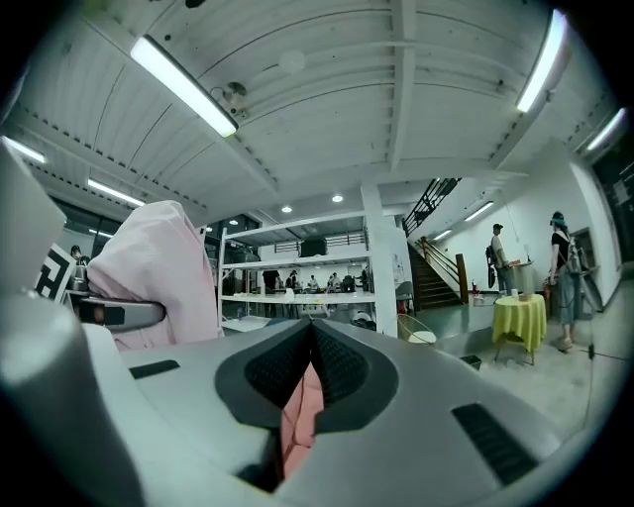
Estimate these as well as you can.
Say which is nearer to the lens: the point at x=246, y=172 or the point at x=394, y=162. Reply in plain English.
Comparing how far the point at x=246, y=172 and the point at x=394, y=162 are from the camera, the nearer is the point at x=394, y=162.
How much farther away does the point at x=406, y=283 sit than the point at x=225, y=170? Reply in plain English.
The point at x=406, y=283 sits deeper in the scene than the point at x=225, y=170, by 0.83 meters.
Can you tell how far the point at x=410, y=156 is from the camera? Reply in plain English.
From where the picture was taken, the point at x=410, y=156 is about 1.78 meters away.
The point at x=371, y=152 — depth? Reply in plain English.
The point at x=371, y=152 has a depth from the camera of 1.79 meters.
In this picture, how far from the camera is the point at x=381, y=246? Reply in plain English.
The camera sees the point at x=381, y=246 at a depth of 1.73 meters.
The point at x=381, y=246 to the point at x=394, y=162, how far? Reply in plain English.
Straight-line distance, the point at x=381, y=246 to the point at x=394, y=162: 1.18 meters.
